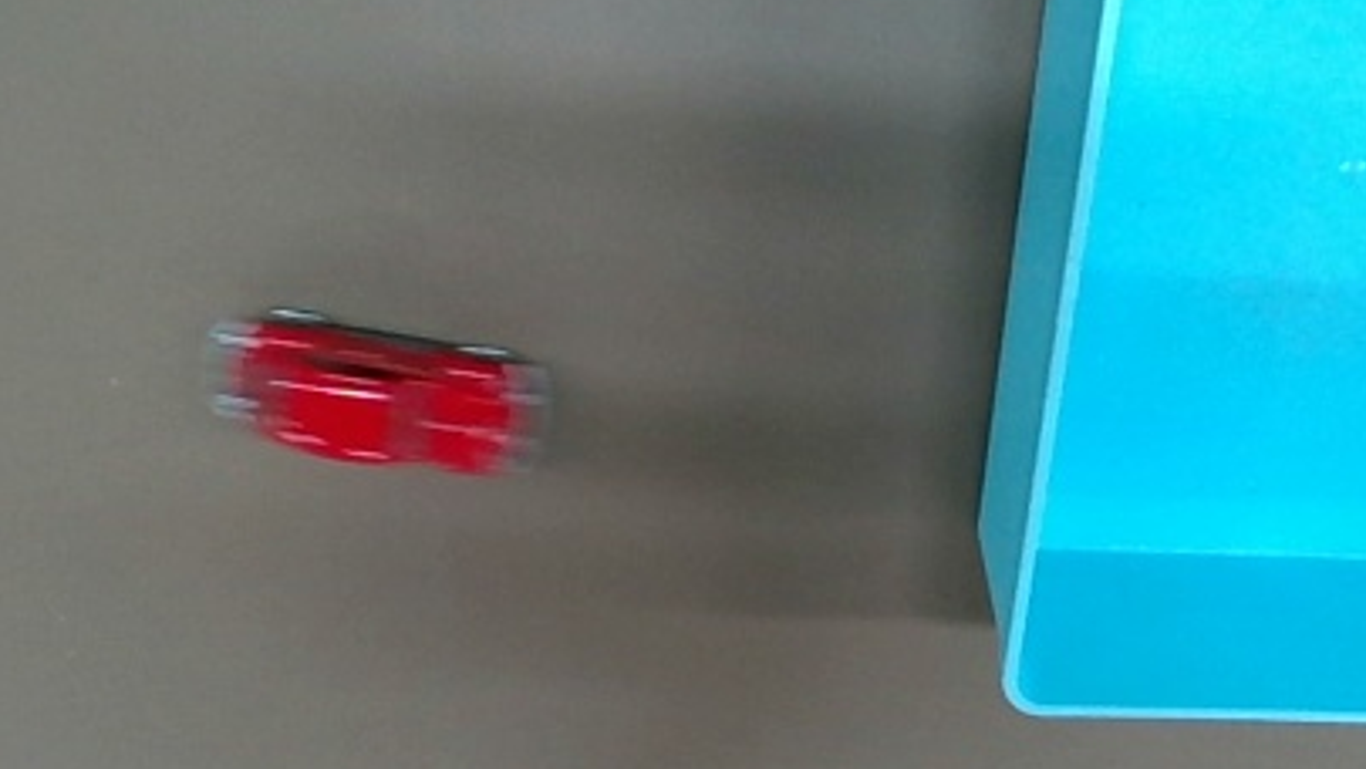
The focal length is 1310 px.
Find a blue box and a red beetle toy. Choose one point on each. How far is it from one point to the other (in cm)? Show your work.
Blue box: pixel (1354, 436), depth ~ 49.0 cm
Red beetle toy: pixel (325, 386), depth ~ 47.1 cm
Difference in the image plane ~ 38.4 cm
Depth difference = 49.0 - 47.1 = 1.9 cm
Distance = sqrt(difference in the image plane**2 + depth difference**2) = sqrt(38.4**2 + 1.9**2) = 38.4 cm
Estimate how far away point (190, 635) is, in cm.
54.8
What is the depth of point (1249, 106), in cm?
44.2
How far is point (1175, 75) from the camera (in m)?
0.439
